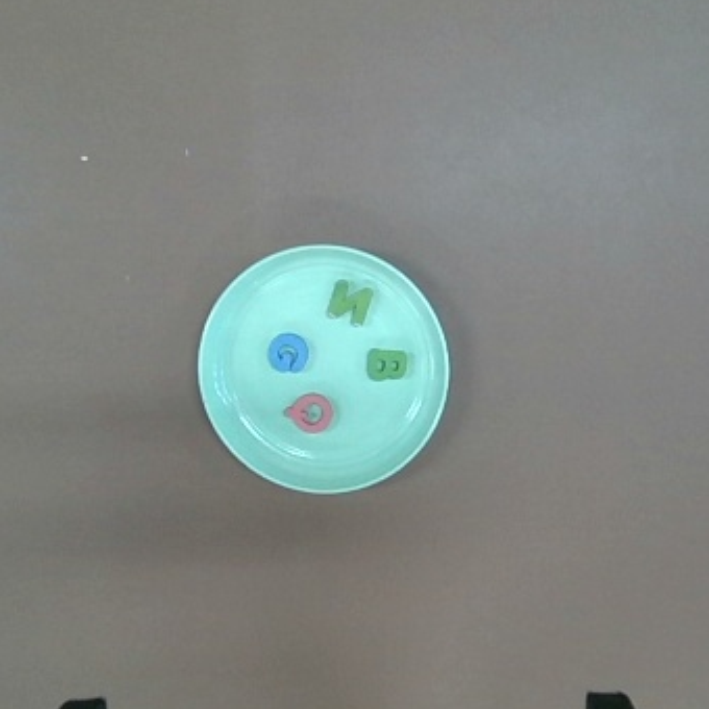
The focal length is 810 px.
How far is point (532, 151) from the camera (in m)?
0.627
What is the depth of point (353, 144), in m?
0.629
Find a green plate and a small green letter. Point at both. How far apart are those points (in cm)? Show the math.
Green plate: at (324, 370), depth ≈ 66.0 cm
Small green letter: at (357, 303), depth ≈ 64.9 cm
Offset in the image plane ≈ 6.0 cm
Depth offset = 66.0 - 64.9 = 1.1 cm
Total distance = √(offset in the image plane² + depth offset²) = √(6.0² + 1.1²) = 6.1 cm
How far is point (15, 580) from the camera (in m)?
0.705
